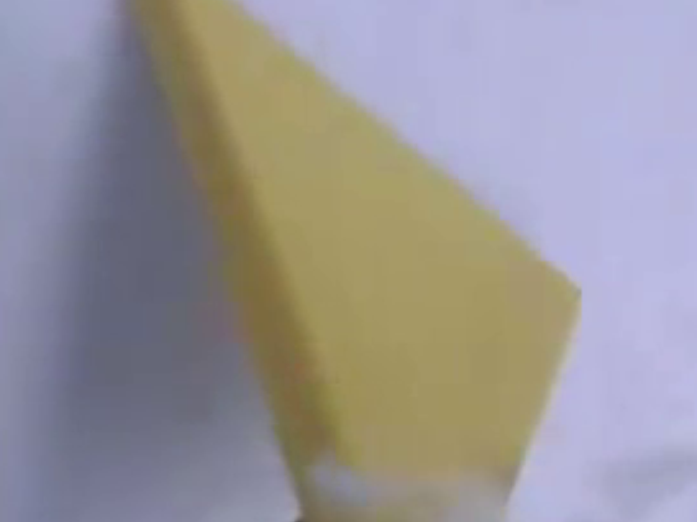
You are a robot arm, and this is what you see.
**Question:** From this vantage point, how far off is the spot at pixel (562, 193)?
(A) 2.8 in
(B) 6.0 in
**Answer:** B

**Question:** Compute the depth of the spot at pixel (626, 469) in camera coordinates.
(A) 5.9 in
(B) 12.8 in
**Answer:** A

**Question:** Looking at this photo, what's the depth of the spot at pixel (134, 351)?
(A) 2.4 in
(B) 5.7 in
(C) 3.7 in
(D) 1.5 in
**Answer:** B

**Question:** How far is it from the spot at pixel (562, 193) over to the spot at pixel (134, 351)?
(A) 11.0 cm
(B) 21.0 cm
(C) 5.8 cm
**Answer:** C

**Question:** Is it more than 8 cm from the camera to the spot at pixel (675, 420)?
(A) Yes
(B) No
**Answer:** A

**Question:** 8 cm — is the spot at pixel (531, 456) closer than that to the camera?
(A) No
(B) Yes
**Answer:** A

